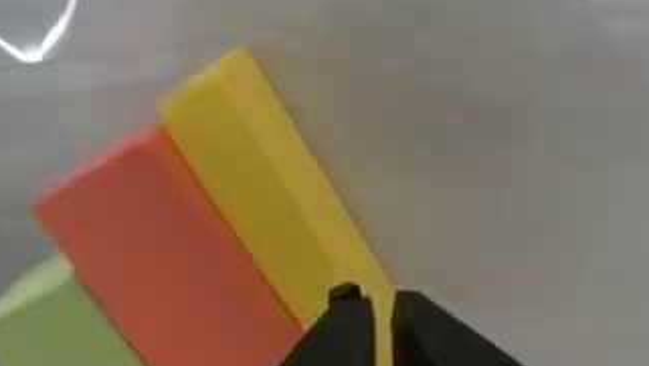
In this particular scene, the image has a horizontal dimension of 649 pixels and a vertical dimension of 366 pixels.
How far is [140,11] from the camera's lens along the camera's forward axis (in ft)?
0.485

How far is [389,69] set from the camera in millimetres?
148

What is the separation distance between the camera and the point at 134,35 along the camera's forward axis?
0.150 meters

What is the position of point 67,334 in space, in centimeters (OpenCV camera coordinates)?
(-5.7, 3.4, 14.5)

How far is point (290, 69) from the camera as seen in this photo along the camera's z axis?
15.0cm

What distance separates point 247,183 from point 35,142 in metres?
0.067

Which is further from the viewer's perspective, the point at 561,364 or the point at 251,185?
the point at 561,364

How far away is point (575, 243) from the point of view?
16.2 cm

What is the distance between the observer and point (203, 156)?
0.130 meters

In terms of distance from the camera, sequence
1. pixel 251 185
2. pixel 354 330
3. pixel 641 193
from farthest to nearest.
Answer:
pixel 641 193, pixel 251 185, pixel 354 330

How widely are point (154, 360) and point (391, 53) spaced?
0.282 feet

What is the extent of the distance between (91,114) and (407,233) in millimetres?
83

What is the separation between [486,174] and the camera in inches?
6.17

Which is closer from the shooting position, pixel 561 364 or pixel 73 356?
pixel 73 356

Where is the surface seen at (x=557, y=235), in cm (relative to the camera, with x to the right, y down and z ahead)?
(5.8, 1.3, 16.2)

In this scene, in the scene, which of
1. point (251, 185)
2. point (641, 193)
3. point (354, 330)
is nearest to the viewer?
point (354, 330)

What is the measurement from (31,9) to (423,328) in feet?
0.386

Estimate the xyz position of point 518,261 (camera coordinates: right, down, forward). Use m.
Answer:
(0.049, 0.020, 0.166)

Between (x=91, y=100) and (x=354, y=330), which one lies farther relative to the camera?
(x=91, y=100)

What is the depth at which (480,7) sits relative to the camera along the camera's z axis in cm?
14.1

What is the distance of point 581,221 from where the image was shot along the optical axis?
160mm

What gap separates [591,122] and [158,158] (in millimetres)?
96

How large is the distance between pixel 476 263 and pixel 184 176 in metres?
0.079
